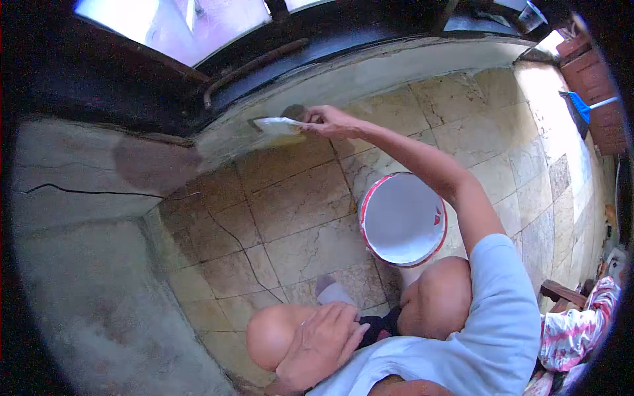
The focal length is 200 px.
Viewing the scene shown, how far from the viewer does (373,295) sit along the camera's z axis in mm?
551

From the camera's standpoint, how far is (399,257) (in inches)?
14.94

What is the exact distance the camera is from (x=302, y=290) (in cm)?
57.8

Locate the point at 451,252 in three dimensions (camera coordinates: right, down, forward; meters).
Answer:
(0.275, 0.114, 0.360)

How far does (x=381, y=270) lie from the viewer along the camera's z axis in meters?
0.55

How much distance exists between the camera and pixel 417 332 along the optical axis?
0.20 meters

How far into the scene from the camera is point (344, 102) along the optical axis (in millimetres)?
491

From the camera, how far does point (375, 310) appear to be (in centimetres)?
55.1

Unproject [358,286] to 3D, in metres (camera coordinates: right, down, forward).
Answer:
(0.105, 0.259, 0.557)

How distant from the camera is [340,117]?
1.151 ft

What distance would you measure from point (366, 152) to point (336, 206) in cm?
17.2

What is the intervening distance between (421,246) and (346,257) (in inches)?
8.87

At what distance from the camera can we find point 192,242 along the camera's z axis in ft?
1.97

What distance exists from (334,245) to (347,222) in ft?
0.25

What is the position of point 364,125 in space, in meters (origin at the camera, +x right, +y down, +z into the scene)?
(0.073, -0.129, 0.335)

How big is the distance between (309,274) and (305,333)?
36.9 centimetres

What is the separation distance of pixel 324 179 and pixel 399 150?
0.27m
